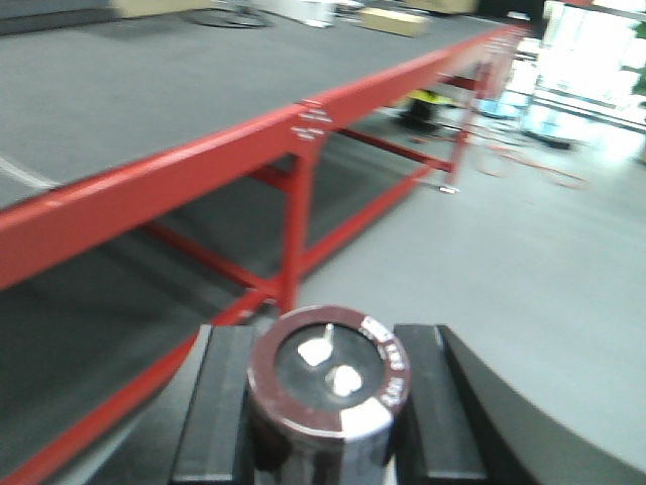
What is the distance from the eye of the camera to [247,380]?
0.098 meters

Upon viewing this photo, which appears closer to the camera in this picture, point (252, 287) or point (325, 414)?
point (325, 414)

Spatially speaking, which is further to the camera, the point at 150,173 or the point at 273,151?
the point at 273,151

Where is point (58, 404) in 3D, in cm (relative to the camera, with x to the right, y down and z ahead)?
(-68.2, 46.0, 131.9)

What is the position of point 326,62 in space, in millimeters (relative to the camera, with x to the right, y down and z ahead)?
(10, -380, 1169)

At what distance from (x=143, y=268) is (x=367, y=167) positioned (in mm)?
1295

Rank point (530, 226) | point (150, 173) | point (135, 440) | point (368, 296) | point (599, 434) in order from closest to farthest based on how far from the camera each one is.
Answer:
point (135, 440) → point (150, 173) → point (599, 434) → point (368, 296) → point (530, 226)

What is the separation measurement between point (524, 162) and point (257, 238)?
1.676 meters

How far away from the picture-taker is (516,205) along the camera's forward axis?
244.5 cm

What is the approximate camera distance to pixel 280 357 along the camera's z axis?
3.99 inches

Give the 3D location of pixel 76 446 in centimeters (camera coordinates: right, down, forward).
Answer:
(-55.8, 49.9, 116.0)

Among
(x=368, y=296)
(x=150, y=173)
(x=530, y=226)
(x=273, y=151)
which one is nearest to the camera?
(x=150, y=173)

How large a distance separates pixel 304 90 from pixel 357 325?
94.8 centimetres

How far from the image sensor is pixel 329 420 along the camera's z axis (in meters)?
0.091

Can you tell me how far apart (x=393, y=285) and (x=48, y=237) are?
1353mm

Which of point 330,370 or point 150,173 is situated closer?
point 330,370

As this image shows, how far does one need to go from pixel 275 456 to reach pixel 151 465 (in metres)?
0.023

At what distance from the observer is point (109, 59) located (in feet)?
3.468

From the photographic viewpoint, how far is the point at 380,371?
10.0 centimetres

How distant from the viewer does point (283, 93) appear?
39.41 inches

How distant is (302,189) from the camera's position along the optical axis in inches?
44.99

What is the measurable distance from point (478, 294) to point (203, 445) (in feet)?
6.196

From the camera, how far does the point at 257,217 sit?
215.7 cm
